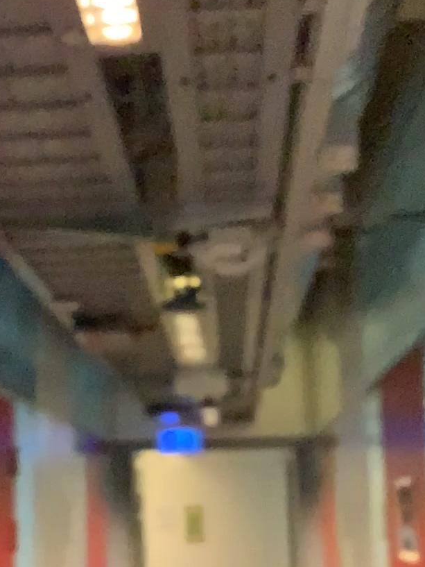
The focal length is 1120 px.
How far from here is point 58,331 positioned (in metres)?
4.09

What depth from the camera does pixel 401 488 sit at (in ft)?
13.0

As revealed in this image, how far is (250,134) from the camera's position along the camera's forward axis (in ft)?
6.91

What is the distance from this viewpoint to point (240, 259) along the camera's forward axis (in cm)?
306

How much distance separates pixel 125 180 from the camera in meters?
2.41

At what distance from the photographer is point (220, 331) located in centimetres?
409

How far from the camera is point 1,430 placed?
428 centimetres

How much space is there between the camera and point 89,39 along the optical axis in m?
1.61
